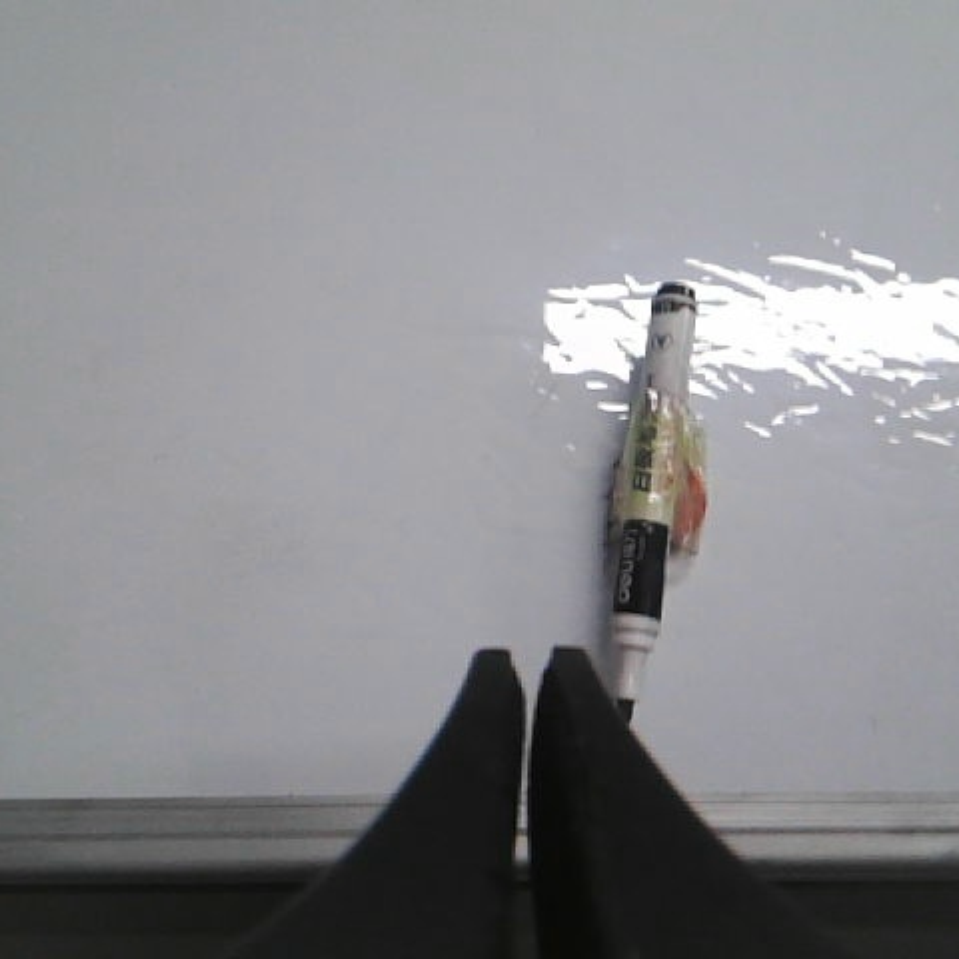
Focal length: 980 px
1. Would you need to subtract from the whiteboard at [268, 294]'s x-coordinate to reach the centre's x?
no
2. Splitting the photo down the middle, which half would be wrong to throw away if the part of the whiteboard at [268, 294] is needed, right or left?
left
